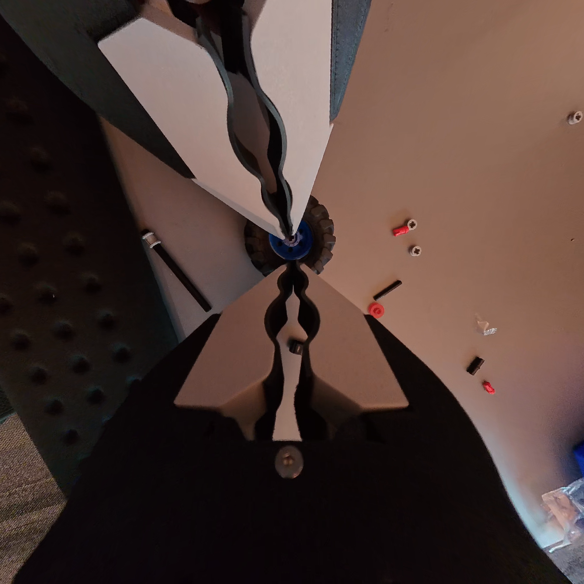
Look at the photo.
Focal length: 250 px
> Estimate the real-world distance between the point at (449, 308) and the point at (544, 353). Use a full sentence.
The point at (449, 308) and the point at (544, 353) are 11.0 cm apart.
> Range to the point at (210, 160)? Use a full sentence.
The scene depth at the point at (210, 160) is 9.0 cm.
> How far from the camera would you say the point at (487, 0) is? Use a full sentence.
The range from the camera to the point at (487, 0) is 15.9 cm.
> Please tell me the depth of the point at (569, 321) as seen from the camera. Use a full sentence.
The image puts the point at (569, 321) at a depth of 21.8 cm.
> Not the pixel distance, the real one: how far is the point at (161, 411) from the point at (487, 0)? Use a full sentence.
From the point at (161, 411) to the point at (487, 0) it is 28.9 cm.
